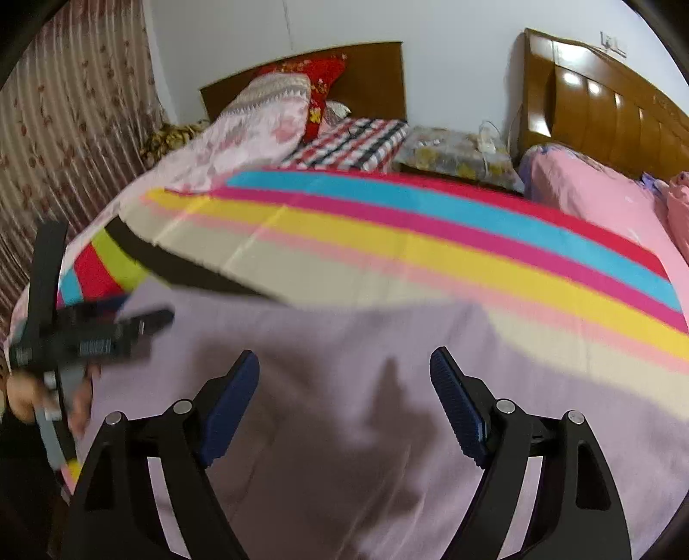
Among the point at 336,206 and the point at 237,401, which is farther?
the point at 336,206

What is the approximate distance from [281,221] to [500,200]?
29.7cm

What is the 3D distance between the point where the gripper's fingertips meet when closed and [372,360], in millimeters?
37

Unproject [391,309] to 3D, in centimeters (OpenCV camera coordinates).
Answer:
(3.0, 1.6, 18.0)

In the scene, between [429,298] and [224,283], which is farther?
[224,283]

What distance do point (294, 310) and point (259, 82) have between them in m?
1.402

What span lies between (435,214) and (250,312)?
0.230 metres

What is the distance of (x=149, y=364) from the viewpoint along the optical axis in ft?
0.607

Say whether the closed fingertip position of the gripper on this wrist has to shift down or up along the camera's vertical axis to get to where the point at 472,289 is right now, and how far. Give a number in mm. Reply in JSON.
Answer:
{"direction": "up", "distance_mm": 33}

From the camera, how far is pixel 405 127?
1.144 m

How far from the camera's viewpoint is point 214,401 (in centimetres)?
7.3

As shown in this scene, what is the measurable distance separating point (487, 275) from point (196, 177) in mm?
978

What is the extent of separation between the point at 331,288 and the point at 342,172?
0.248 m

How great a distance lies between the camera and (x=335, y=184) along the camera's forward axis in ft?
1.217

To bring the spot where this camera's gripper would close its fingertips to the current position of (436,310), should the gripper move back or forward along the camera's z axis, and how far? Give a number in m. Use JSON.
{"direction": "forward", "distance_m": 0.043}

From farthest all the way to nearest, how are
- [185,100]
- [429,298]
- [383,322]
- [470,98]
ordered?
[185,100]
[470,98]
[429,298]
[383,322]

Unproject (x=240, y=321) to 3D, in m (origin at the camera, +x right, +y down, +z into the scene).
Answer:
(-0.088, 0.029, 0.208)

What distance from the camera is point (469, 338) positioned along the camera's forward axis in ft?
0.519

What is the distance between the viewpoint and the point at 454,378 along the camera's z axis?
8.8cm

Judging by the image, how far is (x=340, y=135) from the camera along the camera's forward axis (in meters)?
1.092

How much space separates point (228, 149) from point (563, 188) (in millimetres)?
1213

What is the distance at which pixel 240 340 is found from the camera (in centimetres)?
19.4

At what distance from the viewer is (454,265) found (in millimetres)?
237

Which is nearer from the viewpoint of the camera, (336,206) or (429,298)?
(429,298)

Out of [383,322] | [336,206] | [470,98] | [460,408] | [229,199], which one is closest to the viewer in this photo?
[460,408]

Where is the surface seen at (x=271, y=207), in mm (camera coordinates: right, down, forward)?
(-105, -107, 346)

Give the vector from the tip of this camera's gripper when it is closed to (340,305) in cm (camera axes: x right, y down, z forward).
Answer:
(-0.7, -2.0, 9.1)
